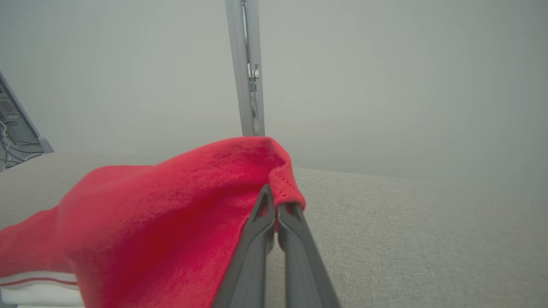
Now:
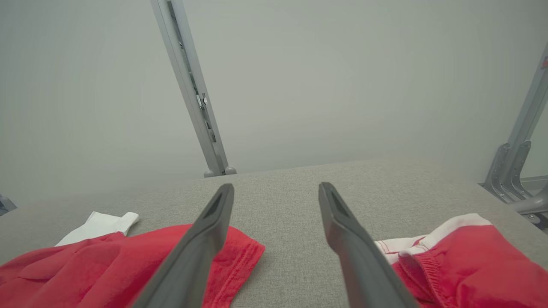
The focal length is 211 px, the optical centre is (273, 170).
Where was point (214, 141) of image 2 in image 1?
[255, 116]
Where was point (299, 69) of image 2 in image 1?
[375, 54]
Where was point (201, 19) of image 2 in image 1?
out of view
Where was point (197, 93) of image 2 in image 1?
[248, 62]
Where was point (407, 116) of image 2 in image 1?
[491, 135]
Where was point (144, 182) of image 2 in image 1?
[177, 148]
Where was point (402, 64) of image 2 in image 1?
[506, 71]
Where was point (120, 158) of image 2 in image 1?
[156, 119]
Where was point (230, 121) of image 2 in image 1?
[279, 101]
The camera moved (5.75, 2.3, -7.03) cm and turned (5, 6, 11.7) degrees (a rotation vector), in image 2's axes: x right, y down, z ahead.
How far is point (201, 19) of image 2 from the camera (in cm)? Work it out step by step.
Match in image 1: out of view, so can't triangulate
Depth by eye: about 55.0 cm
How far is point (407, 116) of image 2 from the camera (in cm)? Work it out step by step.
Match in image 1: (491, 135)
Lens distortion: too large to triangulate
Depth by eye: about 64.7 cm
